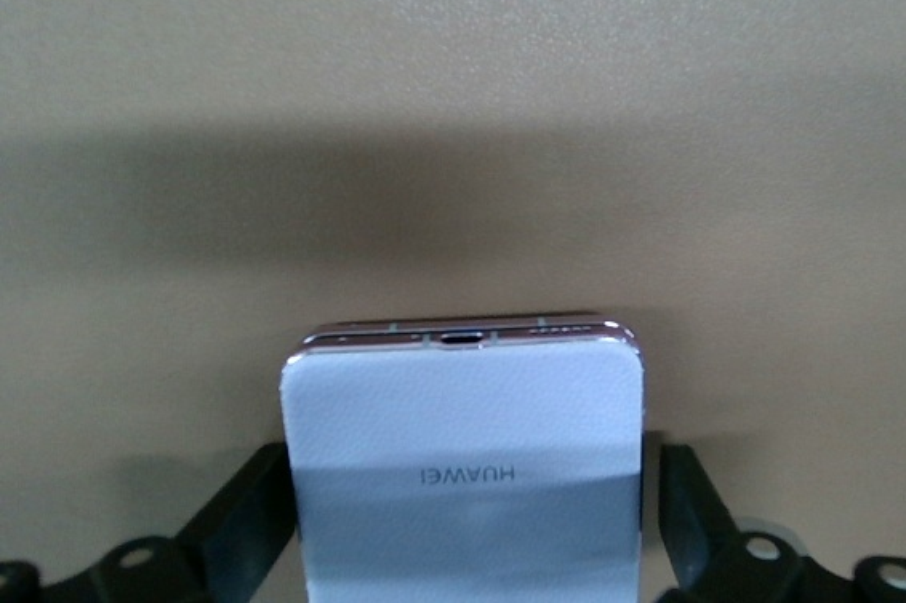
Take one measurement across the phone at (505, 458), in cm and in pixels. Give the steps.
Real size ≈ 7.3 cm
Edges: (290, 458), (641, 458)
Apparent size = 641 − 290 = 351 px
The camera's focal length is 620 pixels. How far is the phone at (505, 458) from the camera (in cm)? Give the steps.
Depth = focal length × real size ÷ apparent size = 620 × 7.3 ÷ 351 = 12.9 cm
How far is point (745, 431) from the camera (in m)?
0.15
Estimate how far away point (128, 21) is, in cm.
11.8
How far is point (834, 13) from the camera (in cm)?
13.1
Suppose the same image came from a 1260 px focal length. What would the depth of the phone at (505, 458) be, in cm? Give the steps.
Depth = focal length × real size ÷ apparent size = 1260 × 7.3 ÷ 351 = 26.2 cm
